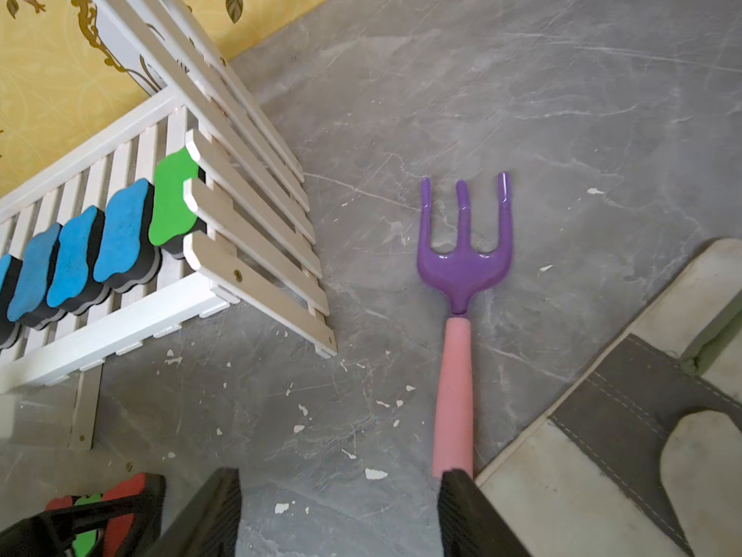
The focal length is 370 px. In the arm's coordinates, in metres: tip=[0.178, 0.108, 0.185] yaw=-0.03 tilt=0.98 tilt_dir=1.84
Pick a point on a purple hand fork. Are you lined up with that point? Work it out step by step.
Purple hand fork: at (463, 271)
Where the gripper would land, going straight down: (445, 478)
Error right in the picture ≈ 0.030 m
Error up in the picture ≈ 0.134 m
Picture right, in the arm's axes = (cos(yaw), sin(yaw)) = (cos(-0.03), sin(-0.03)) = (1.000, -0.030)
Picture up, in the arm's axes = (-sin(yaw), cos(yaw)) = (0.030, 1.000)
Move = error right × picture right + error up × picture up = 0.030 × (1.000, -0.030) + 0.134 × (0.030, 1.000) = (0.034, 0.133) m
Goal = tip + move = (0.178, 0.108) + (0.034, 0.133) = (0.212, 0.241) m
Length of the move = √(0.034² + 0.133²) = 0.137 m
Lined up (within 0.02 m)? 0.137 ≥ 0.02, so no
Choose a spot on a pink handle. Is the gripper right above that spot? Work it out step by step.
Pink handle: at (452, 445)
Where the gripper would land, going straight down: (445, 478)
Error right in the picture ≈ 0.008 m
Error up in the picture ≈ 0.018 m
Picture right, in the arm's axes = (cos(yaw), sin(yaw)) = (cos(-0.03), sin(-0.03)) = (1.000, -0.030)
Picture up, in the arm's axes = (-sin(yaw), cos(yaw)) = (0.030, 1.000)
Move = error right × picture right + error up × picture up = 0.008 × (1.000, -0.030) + 0.018 × (0.030, 1.000) = (0.009, 0.018) m
Goal = tip + move = (0.178, 0.108) + (0.009, 0.018) = (0.187, 0.126) m
Length of the move = √(0.009² + 0.018²) = 0.02012 m
Lined up (within 0.02 m)? 0.02012 ≥ 0.02, so no
